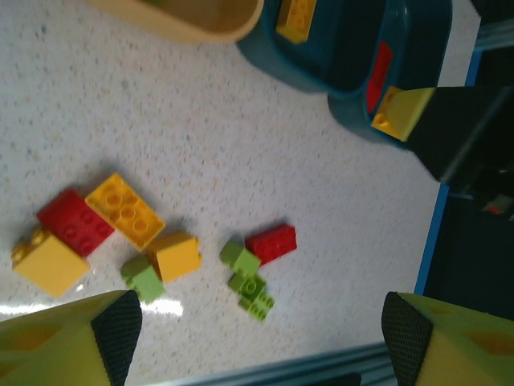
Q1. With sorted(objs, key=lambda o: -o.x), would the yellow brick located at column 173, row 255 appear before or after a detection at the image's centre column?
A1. After

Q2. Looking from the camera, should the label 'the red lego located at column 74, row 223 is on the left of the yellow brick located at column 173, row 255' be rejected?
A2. No

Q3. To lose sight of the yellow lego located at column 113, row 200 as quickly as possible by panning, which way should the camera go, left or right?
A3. Right

